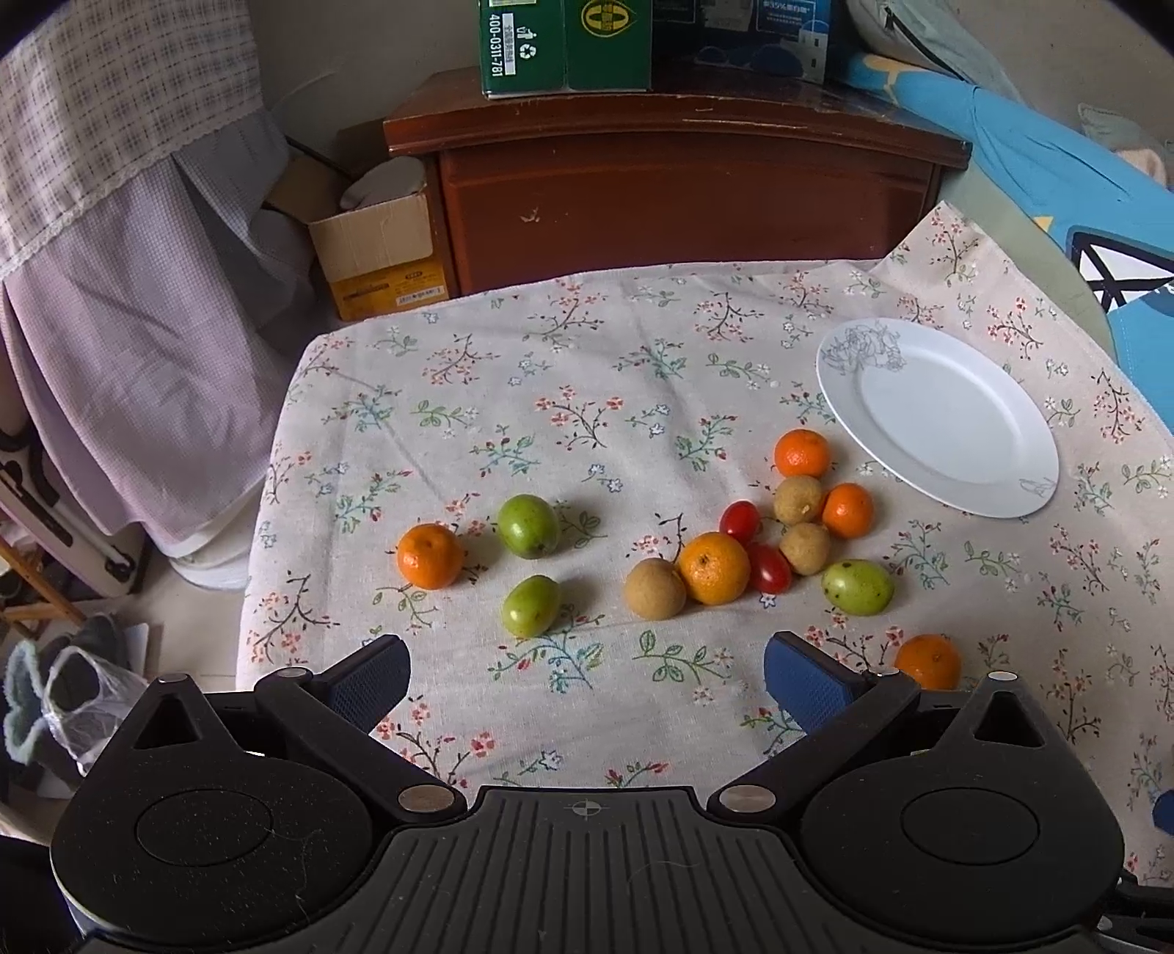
the small green fruit at pixel (x=532, y=604) real width (centimeters): 3.1
greater camera distance (the white plate at pixel (x=919, y=398), the brown fruit at pixel (x=805, y=544)): white plate
the rounder green fruit at pixel (x=527, y=521) width across (centimeters): 3.0
est. distance the brown fruit at pixel (x=805, y=544) to the small green fruit at pixel (x=532, y=604) (centimeters): 13.4
the rounder green fruit at pixel (x=527, y=521) depth (from camera) (centimeters): 26.4
depth of the floral cloth at pixel (x=637, y=398) (centimeters): 34.6
